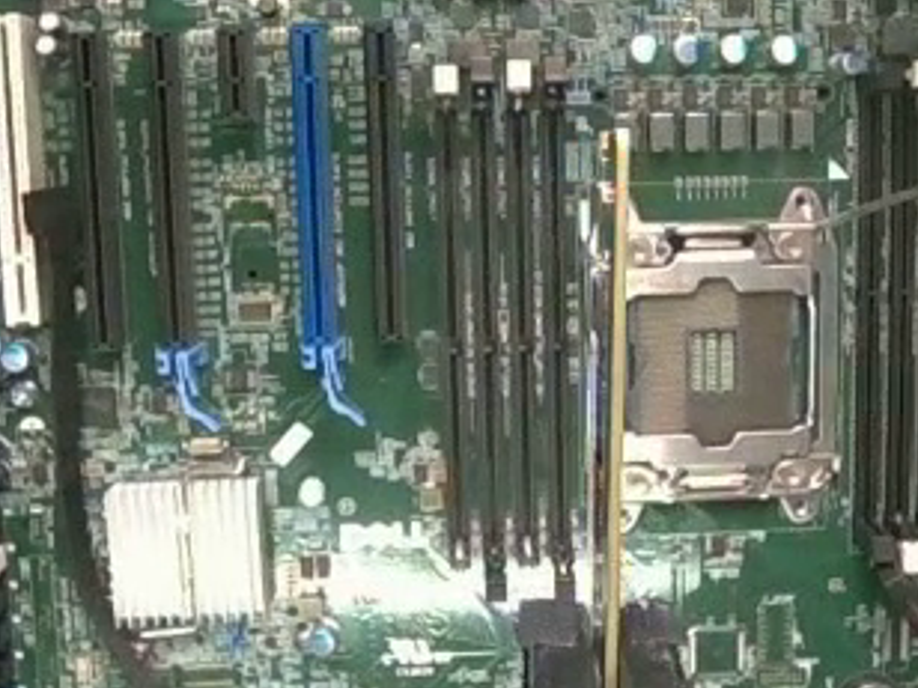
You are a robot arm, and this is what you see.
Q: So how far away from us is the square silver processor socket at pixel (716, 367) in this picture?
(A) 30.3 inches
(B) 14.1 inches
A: B
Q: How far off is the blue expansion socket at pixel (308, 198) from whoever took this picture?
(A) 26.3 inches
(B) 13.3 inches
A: B
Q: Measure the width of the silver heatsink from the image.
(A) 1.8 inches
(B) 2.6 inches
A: A
